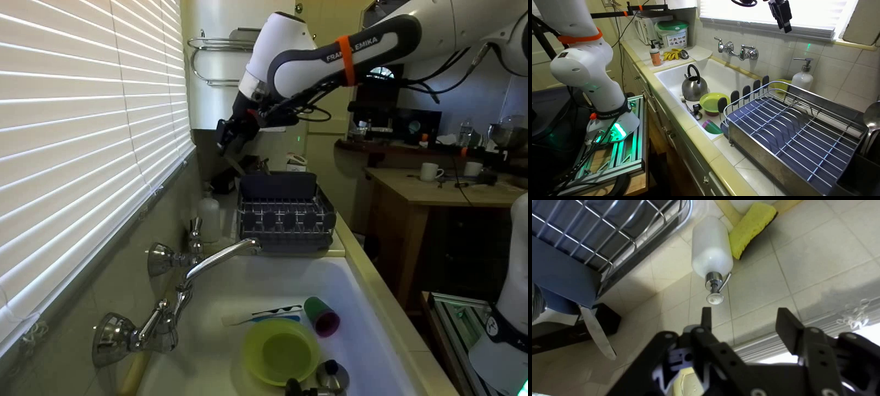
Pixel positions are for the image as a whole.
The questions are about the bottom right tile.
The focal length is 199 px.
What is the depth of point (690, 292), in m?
0.50
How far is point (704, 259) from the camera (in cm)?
33.6
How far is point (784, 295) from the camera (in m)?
0.31
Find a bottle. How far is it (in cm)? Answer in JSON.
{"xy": [711, 246], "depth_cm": 33.7}
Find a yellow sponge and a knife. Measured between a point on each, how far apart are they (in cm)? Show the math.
Yellow sponge: pixel (750, 228), depth ≈ 38.3 cm
Knife: pixel (597, 333), depth ≈ 39.1 cm
Gap across the image ≈ 36.1 cm
Depth gap = 39.1 - 38.3 = 0.8 cm
Distance = √(gap across the image² + depth gap²) = √(36.1² + 0.8²) = 36.1 cm
